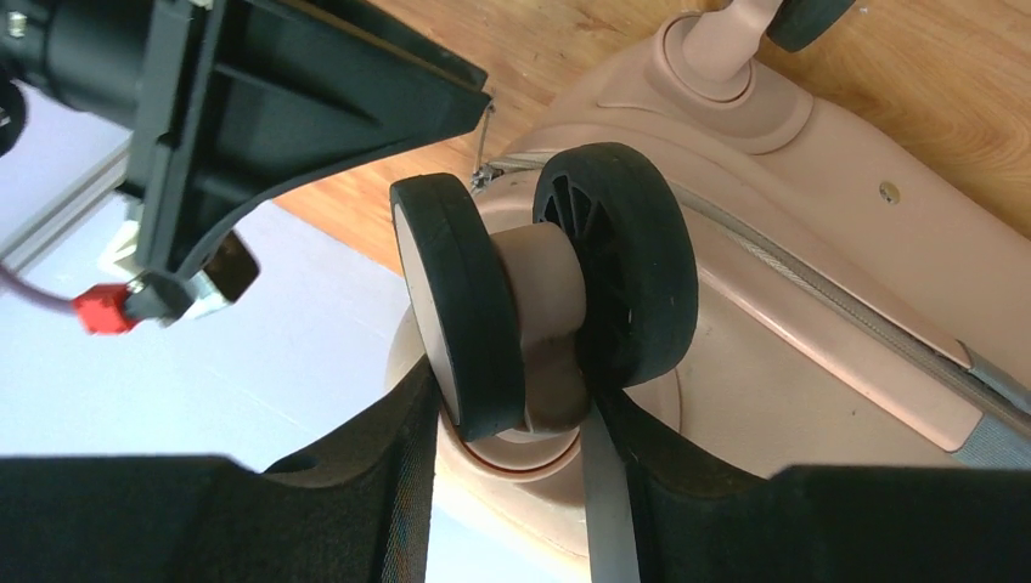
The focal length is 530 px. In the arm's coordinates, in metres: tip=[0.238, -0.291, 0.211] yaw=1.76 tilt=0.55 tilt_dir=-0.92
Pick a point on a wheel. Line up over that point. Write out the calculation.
Wheel: pixel (456, 316)
Where the gripper would land: (653, 146)
Offset right in the image ≈ -0.005 m
Offset up in the image ≈ 0.052 m, after correcting for the viewing angle (in raw pixels, the point is below the landing spot)
Image right, in the arm's axes = (cos(yaw), sin(yaw)) = (cos(1.76), sin(1.76)) = (-0.188, 0.982)
Image up, in the arm's axes = (-sin(yaw), cos(yaw)) = (-0.982, -0.188)
Move = offset right · image right + offset up · image up = -0.005 · (-0.188, 0.982) + 0.052 · (-0.982, -0.188) = (-0.050, -0.015) m
Target = tip + move = (0.238, -0.291) + (-0.050, -0.015) = (0.188, -0.306) m
Length of the move = √((-0.050)² + (-0.015)²) = 0.052 m
Lined up to begin with (within 0.02 m)? 0.052 ≥ 0.02, so no
